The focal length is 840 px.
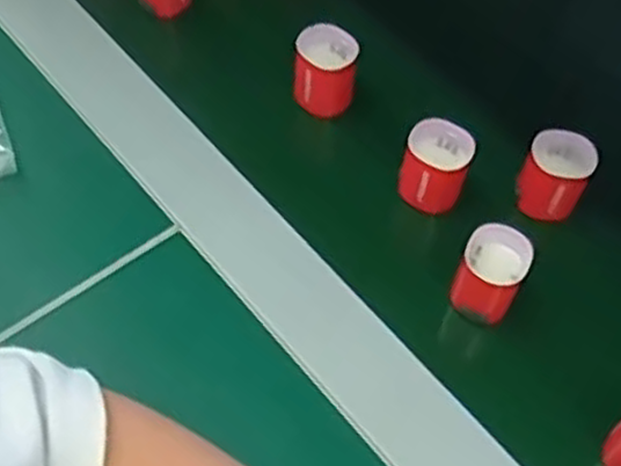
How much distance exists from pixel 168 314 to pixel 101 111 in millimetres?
103

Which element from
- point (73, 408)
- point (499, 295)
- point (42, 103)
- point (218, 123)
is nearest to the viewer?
point (73, 408)

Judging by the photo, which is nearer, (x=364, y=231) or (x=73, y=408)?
(x=73, y=408)

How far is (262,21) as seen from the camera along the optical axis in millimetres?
534

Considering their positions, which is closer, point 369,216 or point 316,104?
point 316,104

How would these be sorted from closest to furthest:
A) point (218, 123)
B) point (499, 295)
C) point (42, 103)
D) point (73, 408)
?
point (73, 408), point (499, 295), point (42, 103), point (218, 123)

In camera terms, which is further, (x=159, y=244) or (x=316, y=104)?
(x=316, y=104)

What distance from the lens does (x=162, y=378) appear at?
1.284ft

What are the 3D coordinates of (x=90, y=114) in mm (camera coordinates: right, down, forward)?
(-104, -56, 401)

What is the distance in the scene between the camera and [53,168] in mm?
395

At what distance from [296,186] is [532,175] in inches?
7.94

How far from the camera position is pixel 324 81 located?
41.9 centimetres

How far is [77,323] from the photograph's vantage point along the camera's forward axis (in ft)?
1.21

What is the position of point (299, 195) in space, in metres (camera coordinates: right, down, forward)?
(-0.007, -0.025, 0.562)

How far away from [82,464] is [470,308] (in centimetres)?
19.4

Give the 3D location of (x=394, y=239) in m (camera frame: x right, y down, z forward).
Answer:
(0.059, 0.004, 0.583)

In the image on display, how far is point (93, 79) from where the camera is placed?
0.41 m

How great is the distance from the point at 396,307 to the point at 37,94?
288 millimetres

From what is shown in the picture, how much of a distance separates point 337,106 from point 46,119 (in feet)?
0.47

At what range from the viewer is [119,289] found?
0.37 metres

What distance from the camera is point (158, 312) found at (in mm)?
384

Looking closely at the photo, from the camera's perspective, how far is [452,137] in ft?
1.31
